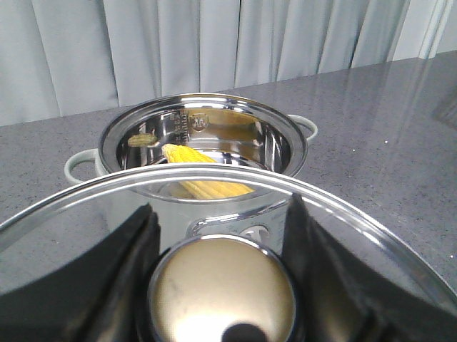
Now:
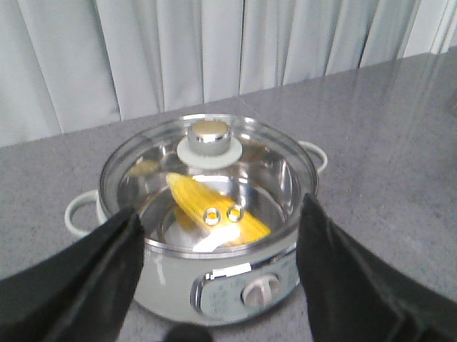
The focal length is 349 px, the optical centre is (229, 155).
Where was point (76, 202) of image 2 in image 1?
[75, 158]
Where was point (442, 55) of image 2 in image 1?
[430, 60]
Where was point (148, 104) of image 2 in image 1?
[146, 91]
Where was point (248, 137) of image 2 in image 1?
[241, 111]
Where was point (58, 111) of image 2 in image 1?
[58, 93]
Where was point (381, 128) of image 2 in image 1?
[371, 120]
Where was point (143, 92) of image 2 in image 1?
[142, 79]
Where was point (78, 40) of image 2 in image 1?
[81, 23]
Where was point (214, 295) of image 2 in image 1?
hidden
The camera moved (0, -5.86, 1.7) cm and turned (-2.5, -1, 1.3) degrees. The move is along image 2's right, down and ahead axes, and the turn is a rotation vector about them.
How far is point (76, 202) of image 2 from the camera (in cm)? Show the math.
In image 1: (75, 158)
Lens distortion: small
Without the rotation = (75, 158) rotated by (2.5, 1, -1.3) degrees = (82, 146)
Shift in y = 146 - 202 = -56 px
Pixels from centre = 146 - 155 = -9 px
Depth = (focal length × move down - pixels from centre × move ahead) / shift = (349 × (-5.86) - (-9) × 1.7) / (-56) = (-2045.14 - (-15.3)) / (-56) = -2029.84 / (-56) = 36.2 cm
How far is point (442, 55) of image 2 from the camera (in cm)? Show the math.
In image 1: (430, 60)
Lens distortion: small
Without the rotation = (430, 60) rotated by (2.5, 1, -1.3) degrees = (439, 38)
Shift in y = 38 - 55 = -17 px
Pixels from centre = 38 - 155 = -117 px
Depth = (focal length × move down - pixels from centre × move ahead) / shift = (349 × (-5.86) - (-117) × 1.7) / (-17) = (-2045.14 - (-198.9)) / (-17) = -1846.24 / (-17) = 108.6 cm
